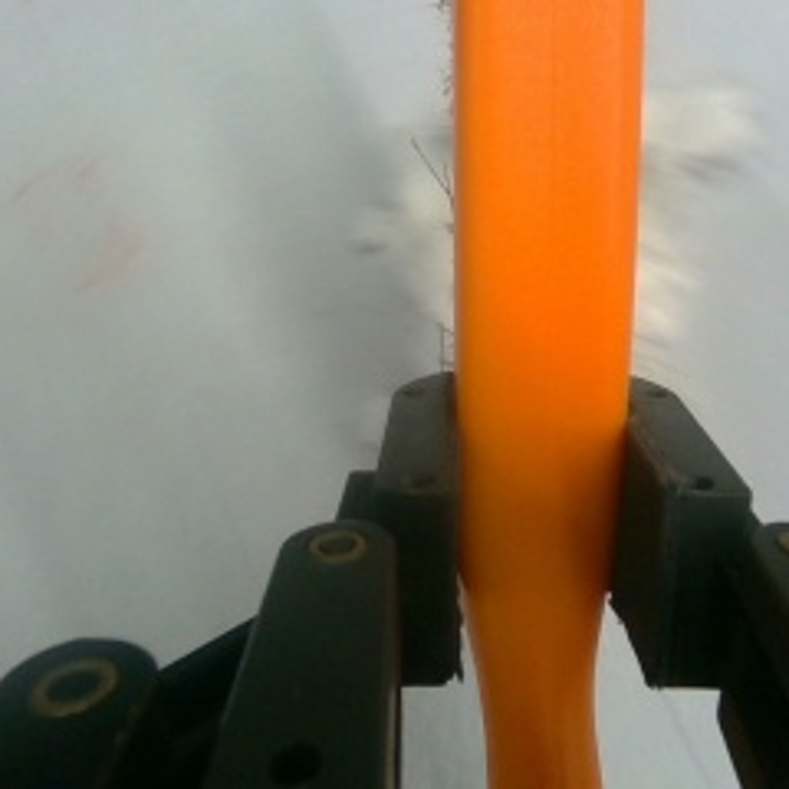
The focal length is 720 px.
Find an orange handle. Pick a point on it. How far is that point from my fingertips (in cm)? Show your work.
Where the fingertips would meet: at (522, 435), depth ≈ 11.2 cm
Orange handle: at (547, 50), depth ≈ 7.9 cm
Ahead = object depth − fingertip depth = 7.9 − 11.2 = -3.3 cm
Right of the fingertips ≈ 0.0 cm
Down from the fingertips ≈ -4.5 cm
Distance = √(ahead² + right² + down²) = √((-3.3)² + 0.0² + (-4.5)²) = 5.6 cm
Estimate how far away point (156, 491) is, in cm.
21.6
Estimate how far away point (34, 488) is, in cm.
21.7
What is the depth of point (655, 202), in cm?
23.6
